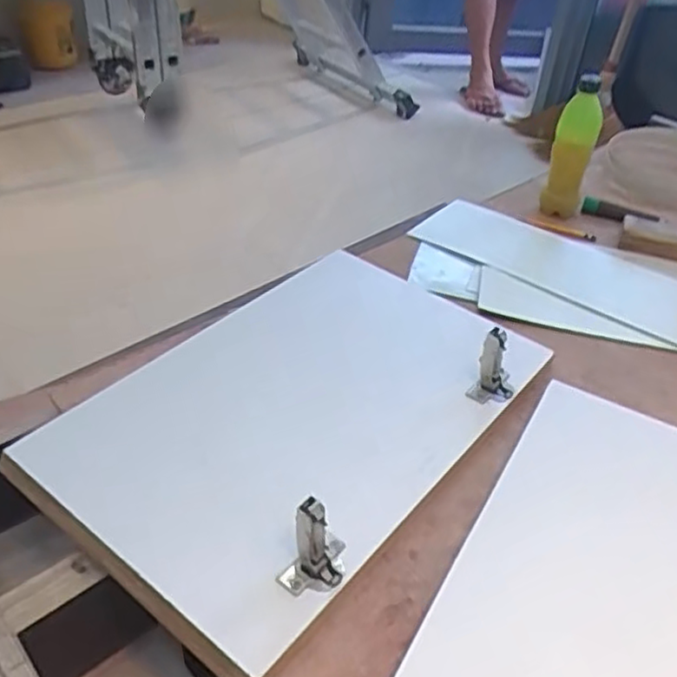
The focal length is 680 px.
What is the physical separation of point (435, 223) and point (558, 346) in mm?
315

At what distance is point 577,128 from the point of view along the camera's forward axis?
993 mm

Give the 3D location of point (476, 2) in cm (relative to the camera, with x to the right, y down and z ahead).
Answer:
(43.6, -106.7, 216.9)

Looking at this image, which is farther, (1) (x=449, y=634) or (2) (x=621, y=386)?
(2) (x=621, y=386)

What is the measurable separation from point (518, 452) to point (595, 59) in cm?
180.1

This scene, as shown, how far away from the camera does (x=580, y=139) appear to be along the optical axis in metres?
1.007

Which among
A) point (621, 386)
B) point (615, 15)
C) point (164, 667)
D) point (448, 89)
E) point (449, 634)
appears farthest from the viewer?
point (448, 89)

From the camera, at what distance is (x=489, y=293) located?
880 millimetres

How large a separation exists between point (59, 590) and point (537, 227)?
0.792m

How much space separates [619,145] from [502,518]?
35.44 inches

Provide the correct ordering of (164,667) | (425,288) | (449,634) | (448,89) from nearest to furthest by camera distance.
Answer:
(449,634) < (164,667) < (425,288) < (448,89)

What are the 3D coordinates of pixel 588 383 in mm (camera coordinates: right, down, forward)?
(283, 50, 772)

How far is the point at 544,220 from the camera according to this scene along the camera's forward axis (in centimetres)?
102.8

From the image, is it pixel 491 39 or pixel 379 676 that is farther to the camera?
pixel 491 39

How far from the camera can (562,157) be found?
1.022m

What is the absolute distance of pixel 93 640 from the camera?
59.1cm

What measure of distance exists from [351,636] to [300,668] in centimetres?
4.5

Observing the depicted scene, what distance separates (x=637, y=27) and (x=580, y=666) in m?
1.832

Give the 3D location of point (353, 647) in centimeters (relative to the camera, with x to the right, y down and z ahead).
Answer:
(1.1, 23.2, 51.4)

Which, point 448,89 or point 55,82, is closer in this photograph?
point 55,82

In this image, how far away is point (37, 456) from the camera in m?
0.666

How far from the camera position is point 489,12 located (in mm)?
2242

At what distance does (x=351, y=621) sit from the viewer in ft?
1.746
